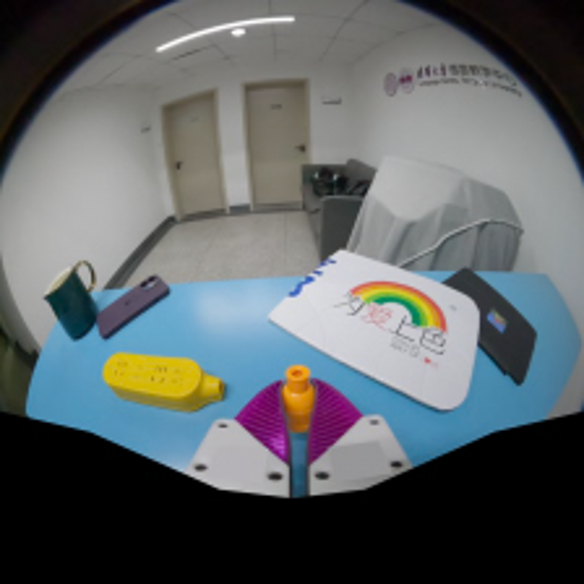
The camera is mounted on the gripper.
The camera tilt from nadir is 51 degrees.
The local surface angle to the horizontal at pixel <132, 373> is 2 degrees.
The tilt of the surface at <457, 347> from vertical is 87 degrees.
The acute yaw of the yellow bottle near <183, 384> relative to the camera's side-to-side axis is 3 degrees.
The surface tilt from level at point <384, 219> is 84 degrees.
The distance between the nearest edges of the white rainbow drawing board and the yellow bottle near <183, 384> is 11.1 cm.
